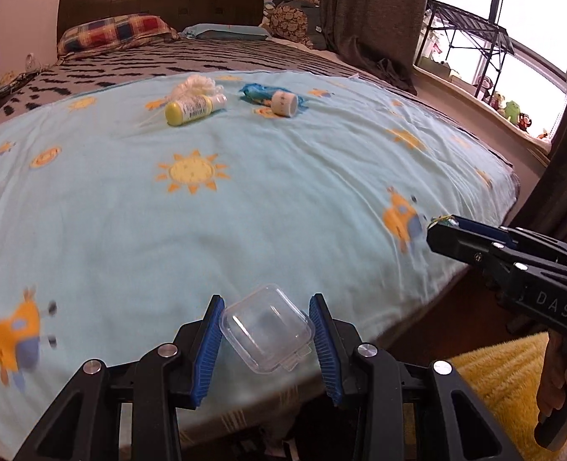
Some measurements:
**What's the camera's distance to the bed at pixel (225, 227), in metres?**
0.164 m

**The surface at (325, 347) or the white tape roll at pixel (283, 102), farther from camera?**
the white tape roll at pixel (283, 102)

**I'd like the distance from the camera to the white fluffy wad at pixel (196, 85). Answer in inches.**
11.2 in

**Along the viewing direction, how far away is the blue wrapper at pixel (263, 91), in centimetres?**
33.3 cm

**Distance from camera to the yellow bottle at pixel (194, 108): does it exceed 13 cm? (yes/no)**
yes

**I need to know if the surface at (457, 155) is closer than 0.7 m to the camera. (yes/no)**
yes

